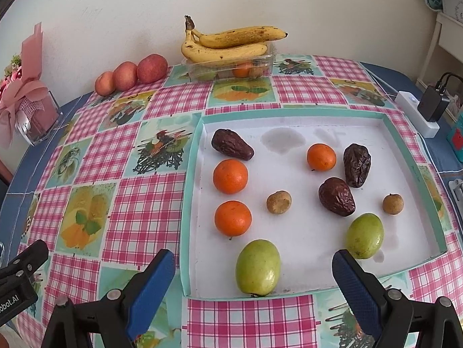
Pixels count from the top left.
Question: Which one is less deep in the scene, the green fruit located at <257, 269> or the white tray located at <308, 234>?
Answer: The green fruit is in front.

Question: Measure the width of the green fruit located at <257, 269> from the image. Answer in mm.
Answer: I'd estimate 37mm.

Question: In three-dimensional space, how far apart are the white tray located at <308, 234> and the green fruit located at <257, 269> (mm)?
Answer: I'd say 74mm.

